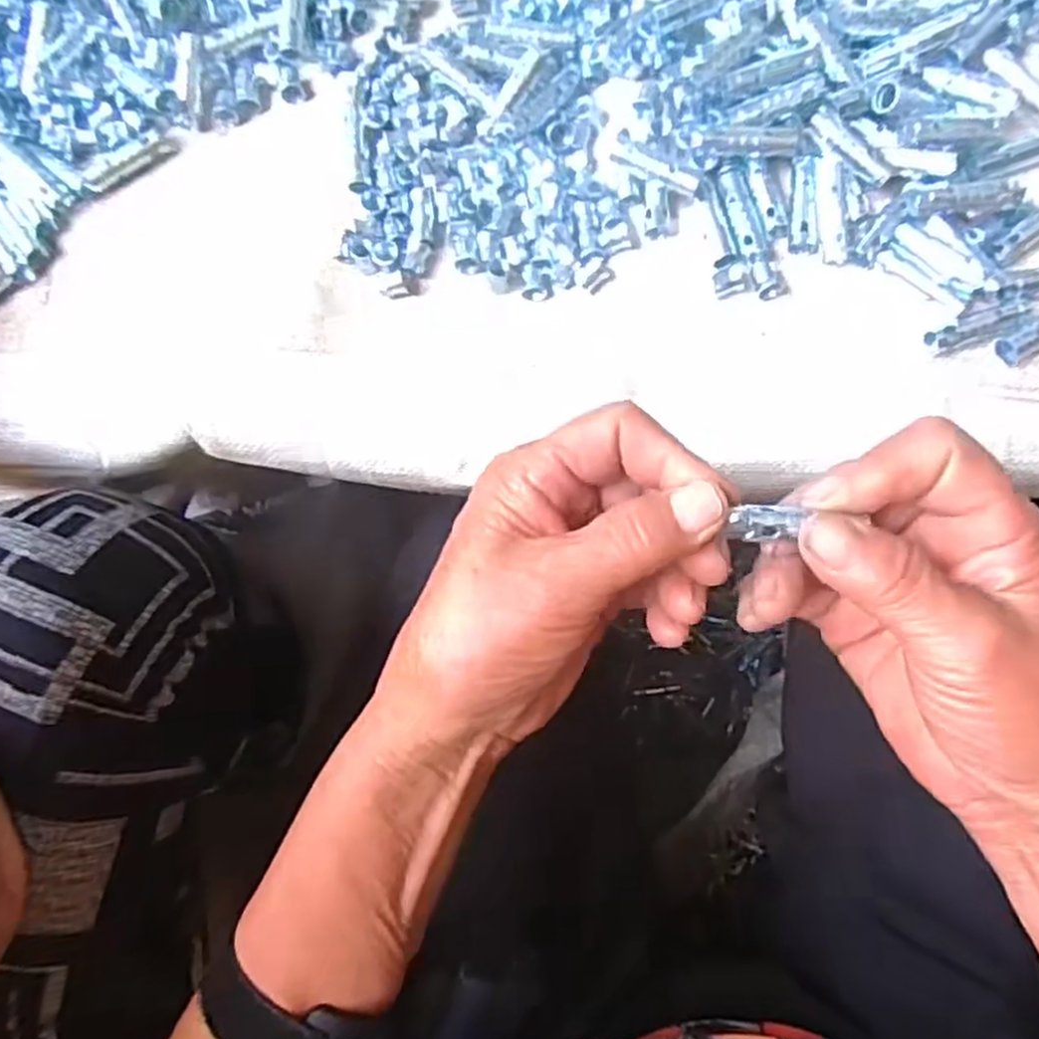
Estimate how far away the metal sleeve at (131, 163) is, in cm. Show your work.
Opposite edges: (83, 182), (180, 145)
Physical span ≈ 4.9 cm
Span in pixels = sqrt((180 - 83)^2 + (182 - 145)^2) = 104 px
Focal length ≈ 760 px
Depth = focal length * physical span / span in pixels = 760 * 4.9 / 104 = 35.8 cm
